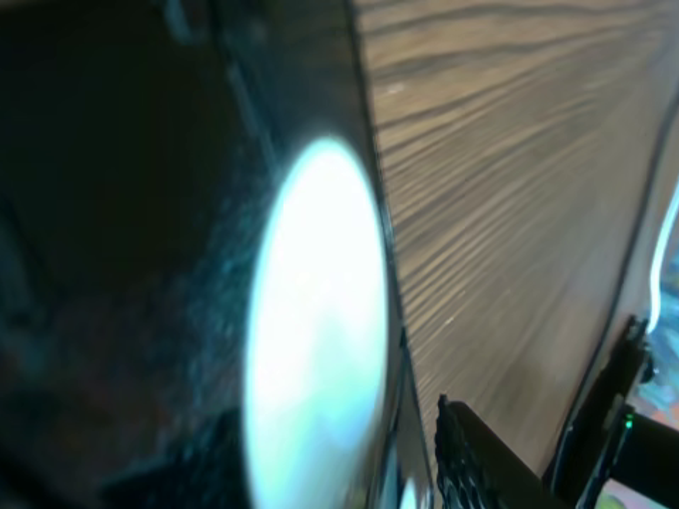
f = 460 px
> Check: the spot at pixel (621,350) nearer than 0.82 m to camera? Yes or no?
yes
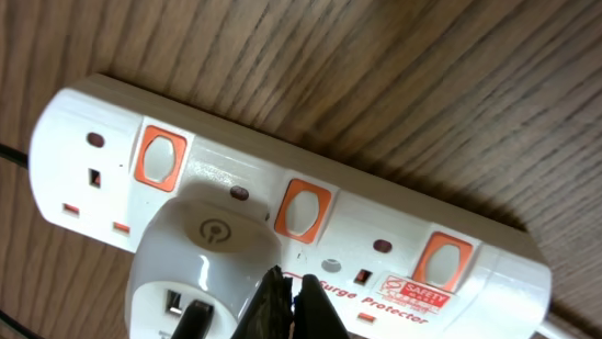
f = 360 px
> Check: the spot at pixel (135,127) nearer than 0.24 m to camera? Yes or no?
yes
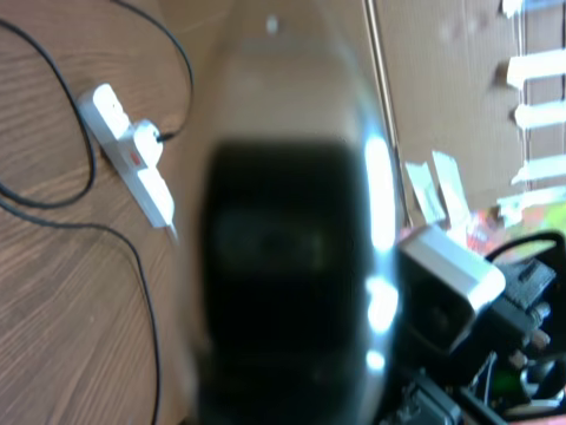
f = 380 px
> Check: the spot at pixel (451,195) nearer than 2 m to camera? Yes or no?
yes
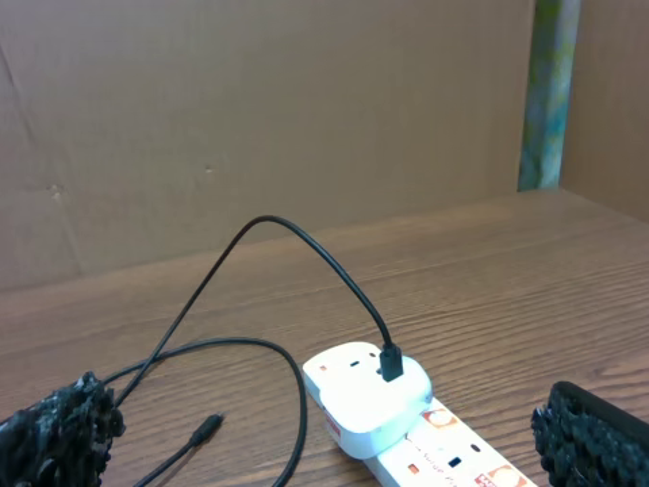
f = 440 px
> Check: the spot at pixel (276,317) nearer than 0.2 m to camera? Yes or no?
no
